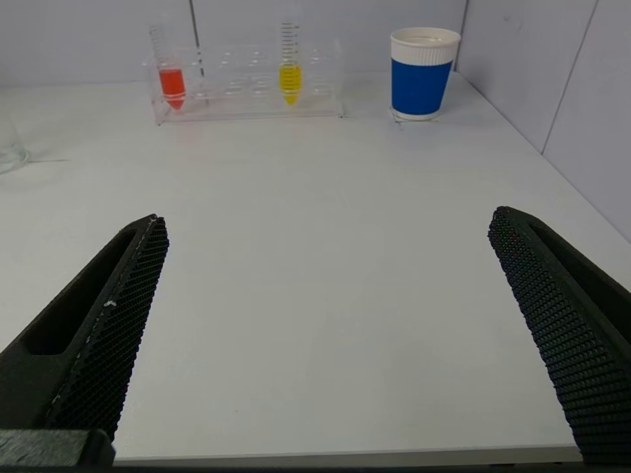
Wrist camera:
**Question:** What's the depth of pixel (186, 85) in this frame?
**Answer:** Roughly 0.528 m.

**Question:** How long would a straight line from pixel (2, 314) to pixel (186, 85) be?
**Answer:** Best guess: 0.351 m.

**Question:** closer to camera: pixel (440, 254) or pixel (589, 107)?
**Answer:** Pretty sure it's pixel (440, 254).

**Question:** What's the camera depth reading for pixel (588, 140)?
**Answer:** The depth is 0.384 m.

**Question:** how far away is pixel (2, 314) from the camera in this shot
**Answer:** 0.280 m, roughly.

